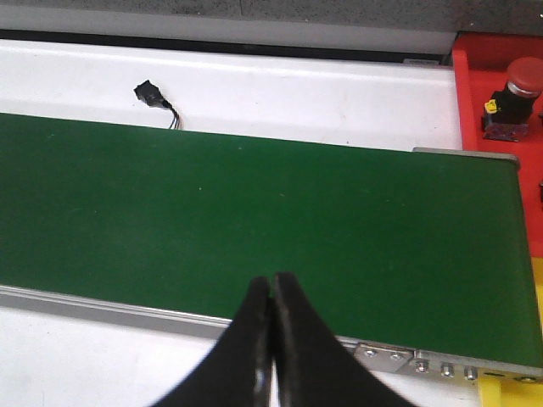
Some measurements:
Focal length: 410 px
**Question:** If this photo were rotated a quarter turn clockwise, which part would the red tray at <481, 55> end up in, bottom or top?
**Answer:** bottom

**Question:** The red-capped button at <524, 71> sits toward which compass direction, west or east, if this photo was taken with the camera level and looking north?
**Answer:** east

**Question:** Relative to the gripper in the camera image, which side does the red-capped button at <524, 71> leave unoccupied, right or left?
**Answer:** left

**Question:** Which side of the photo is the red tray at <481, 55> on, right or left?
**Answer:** right

